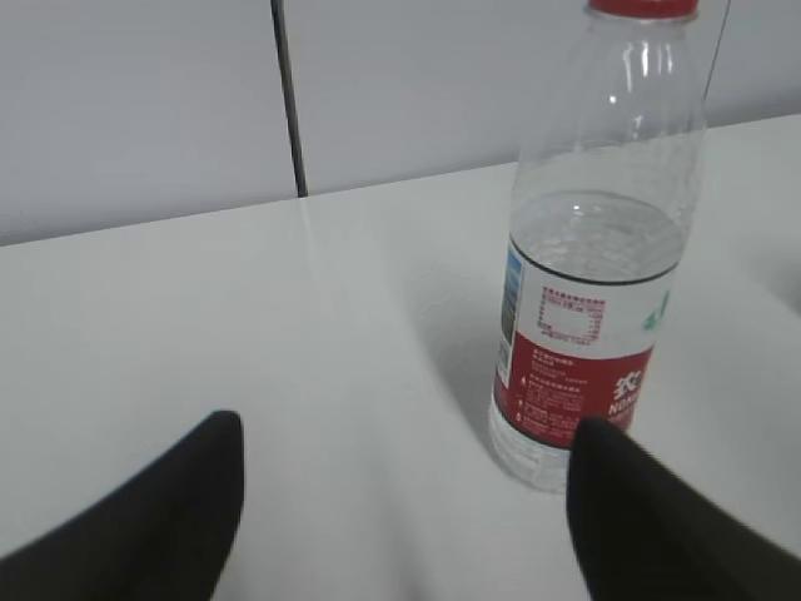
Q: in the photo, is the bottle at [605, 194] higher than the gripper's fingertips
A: Yes.
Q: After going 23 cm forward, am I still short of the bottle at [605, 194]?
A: no
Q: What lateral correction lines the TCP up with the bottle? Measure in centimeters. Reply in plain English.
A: The lateral move that lines the hand up with the bottle is 6.3 cm to the right.
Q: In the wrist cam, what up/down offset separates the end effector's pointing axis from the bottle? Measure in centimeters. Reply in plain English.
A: Looking through the wrist camera, the vertical separation between the gripper's forward line and the bottle is 2.7 cm up.
